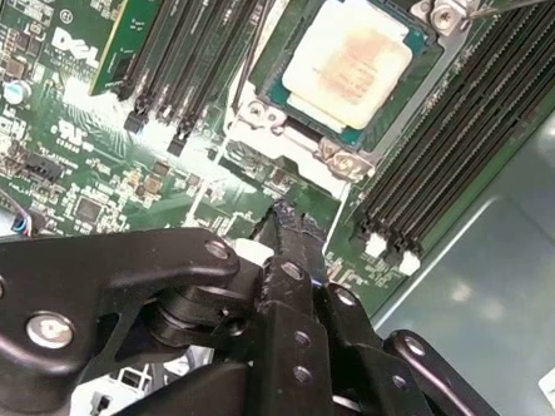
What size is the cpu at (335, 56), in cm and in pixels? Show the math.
Physical size ≈ 4.3 cm
Edge pixels: (303, 36), (392, 91)
Size in the image = √((392 - 303)² + (91 - 36)²) = 105 px
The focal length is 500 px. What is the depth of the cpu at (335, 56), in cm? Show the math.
Depth = focal length · physical size / size in the image = 500 · 4.3 / 105 = 20.5 cm
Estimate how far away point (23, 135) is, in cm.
23.2
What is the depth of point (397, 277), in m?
0.266
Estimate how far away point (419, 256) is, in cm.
24.2
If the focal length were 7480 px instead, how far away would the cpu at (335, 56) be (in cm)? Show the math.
Depth = focal length · physical size / size in the image = 7480 · 4.3 / 105 = 306.3 cm
